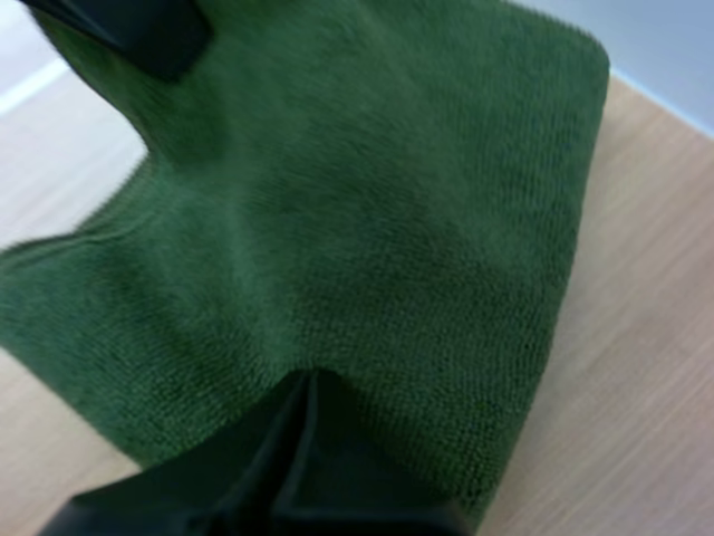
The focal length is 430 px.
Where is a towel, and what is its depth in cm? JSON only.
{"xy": [350, 203], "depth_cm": 13.6}
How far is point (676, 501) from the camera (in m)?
0.141
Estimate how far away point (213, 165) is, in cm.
15.5
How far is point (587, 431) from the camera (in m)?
0.151
